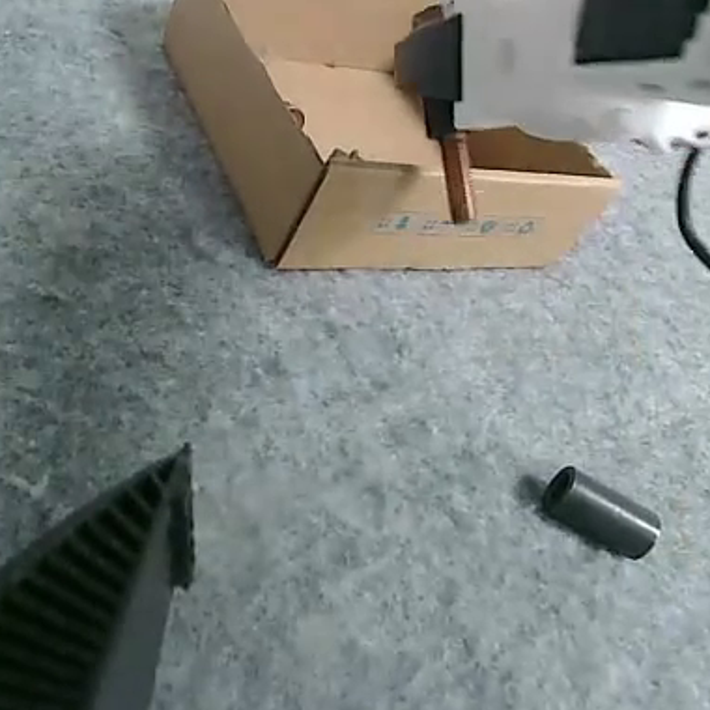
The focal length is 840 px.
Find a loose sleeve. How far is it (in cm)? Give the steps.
Position in the image: (600, 514)
Edge pixels: (587, 538), (614, 489)
Size in the image = sqrt((614 - 587)^2 + (538 - 489)^2) = 56 px
Real size: about 1.9 cm
Distance from the camera = focal length * real size / size in the image = 840 * 1.9 / 56 = 28.5 cm
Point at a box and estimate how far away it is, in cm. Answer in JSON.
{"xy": [245, 99], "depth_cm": 33.1}
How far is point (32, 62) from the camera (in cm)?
35.4
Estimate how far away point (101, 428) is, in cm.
24.6
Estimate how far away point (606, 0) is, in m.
0.198
